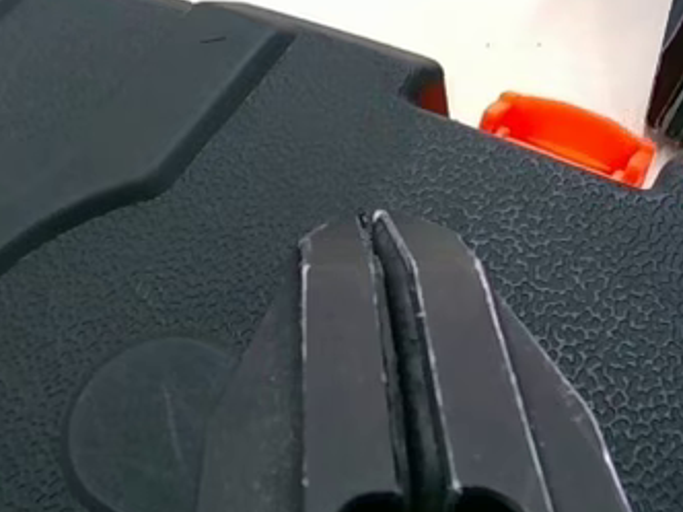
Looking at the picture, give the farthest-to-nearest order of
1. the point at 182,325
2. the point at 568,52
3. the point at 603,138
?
the point at 568,52
the point at 603,138
the point at 182,325

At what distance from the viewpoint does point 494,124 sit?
15.3 cm

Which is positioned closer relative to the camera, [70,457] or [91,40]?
[70,457]

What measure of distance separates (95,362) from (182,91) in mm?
50

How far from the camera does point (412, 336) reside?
7.0cm

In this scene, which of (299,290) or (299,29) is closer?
(299,290)

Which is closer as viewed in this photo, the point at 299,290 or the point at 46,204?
the point at 299,290

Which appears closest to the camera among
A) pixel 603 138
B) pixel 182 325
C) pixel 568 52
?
pixel 182 325

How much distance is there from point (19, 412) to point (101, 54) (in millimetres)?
73

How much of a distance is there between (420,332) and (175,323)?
0.05 meters

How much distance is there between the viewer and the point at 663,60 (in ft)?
0.59

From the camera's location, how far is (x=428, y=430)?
0.205 feet

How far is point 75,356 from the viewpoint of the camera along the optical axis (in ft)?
0.34

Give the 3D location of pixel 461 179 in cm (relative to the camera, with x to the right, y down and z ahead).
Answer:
(1.7, -1.1, 11.6)

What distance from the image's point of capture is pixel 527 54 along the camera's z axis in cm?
20.6

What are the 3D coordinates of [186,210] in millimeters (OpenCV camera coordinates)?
(-22, -7, 118)

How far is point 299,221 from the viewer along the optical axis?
11.4cm

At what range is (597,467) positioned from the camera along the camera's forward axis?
60 millimetres

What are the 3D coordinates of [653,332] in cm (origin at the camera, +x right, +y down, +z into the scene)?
(3.9, 1.0, 10.1)

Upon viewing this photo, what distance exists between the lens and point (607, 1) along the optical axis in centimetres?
21.0

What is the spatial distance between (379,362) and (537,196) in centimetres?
5.8

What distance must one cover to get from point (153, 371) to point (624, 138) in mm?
95

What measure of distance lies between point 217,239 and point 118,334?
1.9cm
